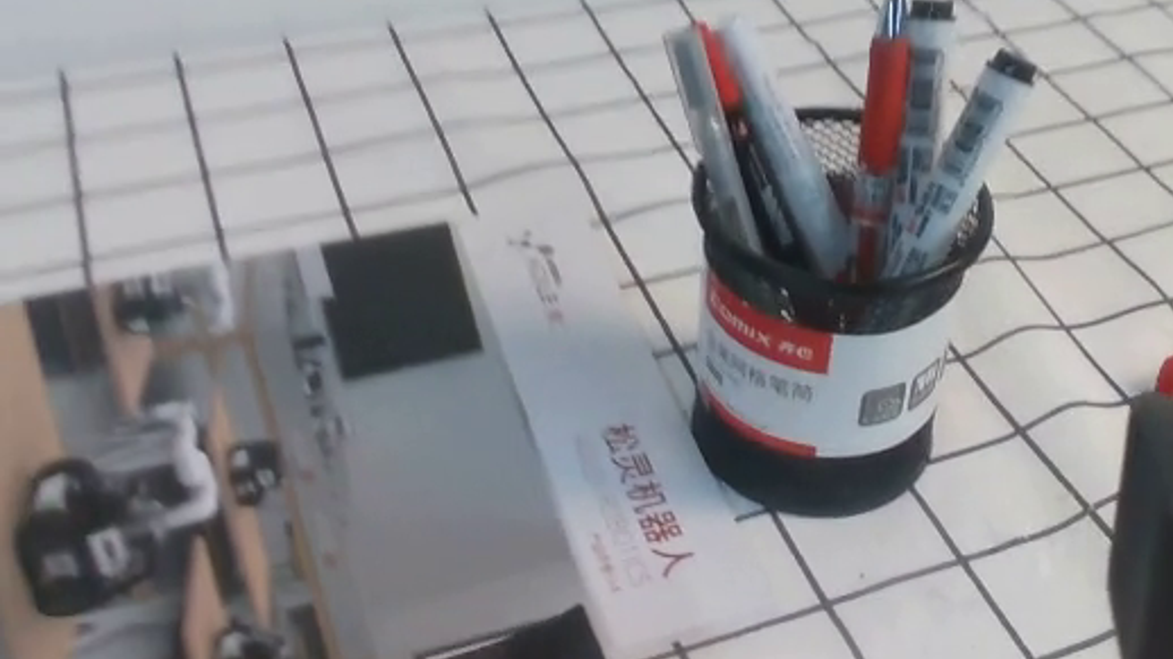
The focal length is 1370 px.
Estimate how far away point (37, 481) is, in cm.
44.1
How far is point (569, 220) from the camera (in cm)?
56.5
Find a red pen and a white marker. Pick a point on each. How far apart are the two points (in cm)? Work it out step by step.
Red pen: pixel (888, 80), depth ≈ 36.6 cm
White marker: pixel (959, 175), depth ≈ 38.1 cm
Difference in the image plane ≈ 3.3 cm
Depth difference = 38.1 - 36.6 = 1.5 cm
Straight-line distance = √(difference in the image plane² + depth difference²) = √(3.3² + 1.5²) = 3.6 cm
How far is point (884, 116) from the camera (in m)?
0.372
